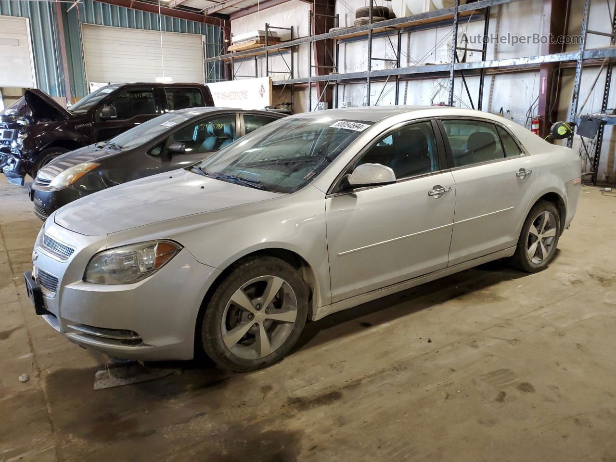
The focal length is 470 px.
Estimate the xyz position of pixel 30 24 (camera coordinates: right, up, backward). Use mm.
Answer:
(-9306, 6933, -15609)

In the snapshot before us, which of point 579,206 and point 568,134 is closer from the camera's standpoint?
point 579,206

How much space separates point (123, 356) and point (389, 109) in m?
2.29

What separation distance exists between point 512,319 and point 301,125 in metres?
1.97

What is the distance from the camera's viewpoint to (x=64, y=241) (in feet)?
7.68

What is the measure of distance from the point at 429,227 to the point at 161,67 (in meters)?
18.3

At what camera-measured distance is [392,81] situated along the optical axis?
478 inches

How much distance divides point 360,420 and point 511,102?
9.17 metres

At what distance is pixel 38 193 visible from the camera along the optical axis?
192 inches

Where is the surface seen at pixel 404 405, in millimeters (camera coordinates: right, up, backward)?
(462, -835, -2227)

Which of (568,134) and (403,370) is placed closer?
(403,370)

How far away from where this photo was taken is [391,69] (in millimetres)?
10711

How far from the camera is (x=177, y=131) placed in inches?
202

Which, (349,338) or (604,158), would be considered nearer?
(349,338)

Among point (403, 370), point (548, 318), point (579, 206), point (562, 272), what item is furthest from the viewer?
point (579, 206)

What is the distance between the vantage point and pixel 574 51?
332 inches

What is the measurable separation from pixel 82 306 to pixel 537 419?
7.08ft

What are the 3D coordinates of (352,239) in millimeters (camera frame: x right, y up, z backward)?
(251, -48, -2656)

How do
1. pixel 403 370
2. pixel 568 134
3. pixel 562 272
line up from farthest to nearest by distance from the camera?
1. pixel 568 134
2. pixel 562 272
3. pixel 403 370

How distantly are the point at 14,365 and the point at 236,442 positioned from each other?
1500 mm

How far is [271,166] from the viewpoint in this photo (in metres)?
2.99

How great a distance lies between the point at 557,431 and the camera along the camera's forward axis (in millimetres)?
2045

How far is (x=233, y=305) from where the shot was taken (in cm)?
239
